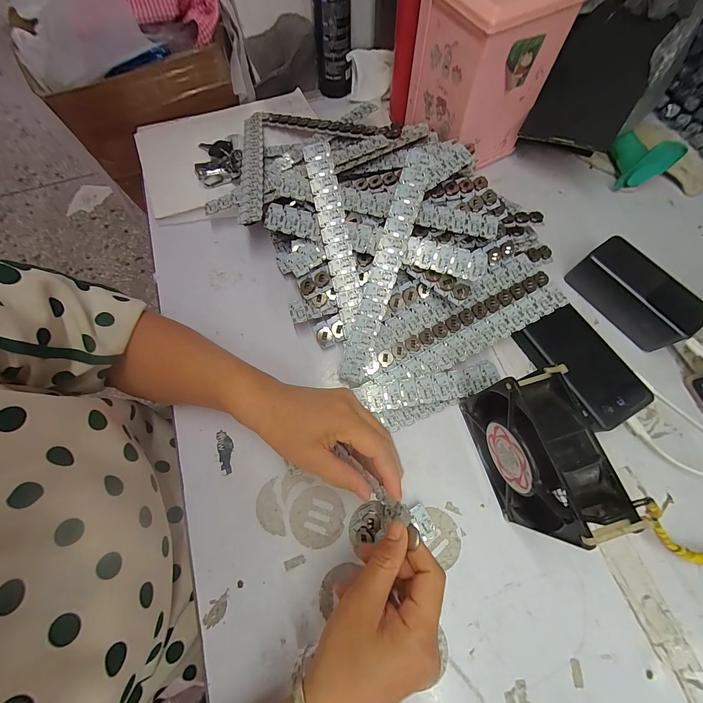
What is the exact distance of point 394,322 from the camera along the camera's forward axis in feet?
1.165

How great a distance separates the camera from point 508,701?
0.254 meters

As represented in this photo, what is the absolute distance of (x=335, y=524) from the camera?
11.79 inches

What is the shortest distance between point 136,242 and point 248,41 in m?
1.232

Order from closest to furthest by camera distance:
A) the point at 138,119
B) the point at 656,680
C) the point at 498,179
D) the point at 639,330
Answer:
1. the point at 656,680
2. the point at 639,330
3. the point at 498,179
4. the point at 138,119

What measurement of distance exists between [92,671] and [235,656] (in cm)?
12.8

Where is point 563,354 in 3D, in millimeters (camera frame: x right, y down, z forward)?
(235, 4, 337)

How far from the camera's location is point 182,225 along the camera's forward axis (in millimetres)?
431

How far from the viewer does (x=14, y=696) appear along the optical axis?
0.492ft

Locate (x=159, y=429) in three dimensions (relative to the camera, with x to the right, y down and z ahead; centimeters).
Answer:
(-22.7, 9.2, 35.9)

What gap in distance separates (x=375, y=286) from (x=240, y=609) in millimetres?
336

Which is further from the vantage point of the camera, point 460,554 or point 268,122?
point 268,122

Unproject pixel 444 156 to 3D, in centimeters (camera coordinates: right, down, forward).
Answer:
(11.2, -23.4, 36.4)

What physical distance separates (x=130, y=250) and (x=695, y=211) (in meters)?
1.794

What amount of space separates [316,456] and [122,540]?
149 mm

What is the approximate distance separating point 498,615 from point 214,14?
90.4cm

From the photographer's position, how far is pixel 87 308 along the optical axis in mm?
271

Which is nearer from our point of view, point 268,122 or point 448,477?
point 448,477

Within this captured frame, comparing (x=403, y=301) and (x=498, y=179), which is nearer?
(x=403, y=301)

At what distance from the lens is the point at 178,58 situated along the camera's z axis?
1.562ft

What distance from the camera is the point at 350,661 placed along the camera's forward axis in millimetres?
194

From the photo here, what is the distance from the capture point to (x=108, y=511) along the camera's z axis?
216mm

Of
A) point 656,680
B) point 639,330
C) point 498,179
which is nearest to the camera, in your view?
point 656,680
